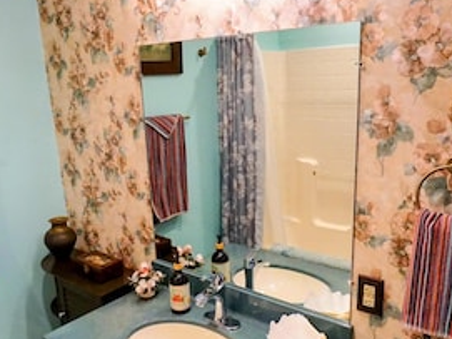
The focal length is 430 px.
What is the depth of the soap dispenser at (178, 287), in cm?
168.9
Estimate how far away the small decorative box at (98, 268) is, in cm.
199.4
